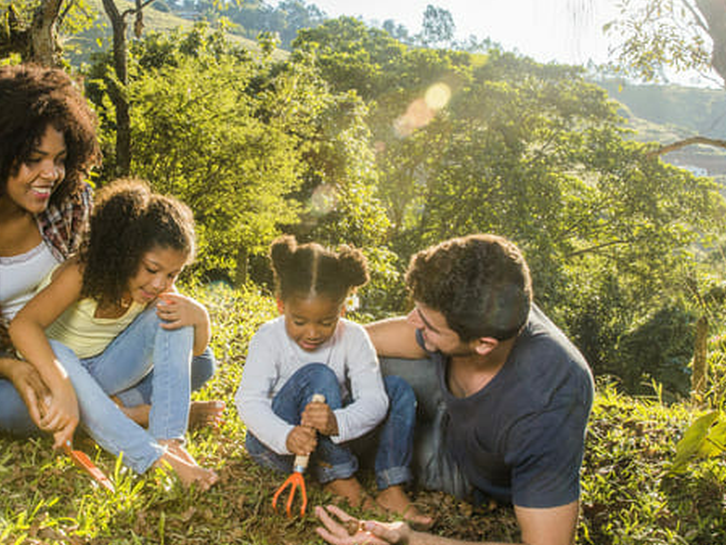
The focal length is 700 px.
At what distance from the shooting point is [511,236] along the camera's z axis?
19639 millimetres

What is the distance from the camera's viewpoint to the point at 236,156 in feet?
33.1

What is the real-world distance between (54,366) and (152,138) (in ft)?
23.4

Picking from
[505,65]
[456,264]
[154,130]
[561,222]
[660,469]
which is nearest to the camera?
[456,264]

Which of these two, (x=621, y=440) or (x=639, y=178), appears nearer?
(x=621, y=440)

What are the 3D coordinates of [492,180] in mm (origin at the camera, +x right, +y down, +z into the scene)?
(3657, -2683, 20600)

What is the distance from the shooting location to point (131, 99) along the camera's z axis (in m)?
9.18

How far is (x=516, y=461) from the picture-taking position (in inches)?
95.1

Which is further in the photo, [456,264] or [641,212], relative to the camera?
[641,212]

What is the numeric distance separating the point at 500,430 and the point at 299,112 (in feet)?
39.2

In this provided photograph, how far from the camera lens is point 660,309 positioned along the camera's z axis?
17574 millimetres

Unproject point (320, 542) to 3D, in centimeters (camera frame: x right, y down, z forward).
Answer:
(-16, 97, 259)

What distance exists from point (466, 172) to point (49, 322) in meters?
19.0

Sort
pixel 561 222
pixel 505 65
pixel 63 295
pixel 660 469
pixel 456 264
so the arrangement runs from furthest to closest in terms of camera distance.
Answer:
pixel 505 65
pixel 561 222
pixel 660 469
pixel 63 295
pixel 456 264

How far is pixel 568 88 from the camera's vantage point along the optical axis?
79.1 ft

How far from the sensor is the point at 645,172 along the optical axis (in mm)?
22992

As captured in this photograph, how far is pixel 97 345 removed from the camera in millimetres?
3127

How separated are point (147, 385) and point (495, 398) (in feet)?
5.65

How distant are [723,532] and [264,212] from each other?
8.33 m

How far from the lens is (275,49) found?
50.7 ft

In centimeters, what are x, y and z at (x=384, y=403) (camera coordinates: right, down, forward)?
(7, 52, 284)

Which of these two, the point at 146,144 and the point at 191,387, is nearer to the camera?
the point at 191,387

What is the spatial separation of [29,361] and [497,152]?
763 inches
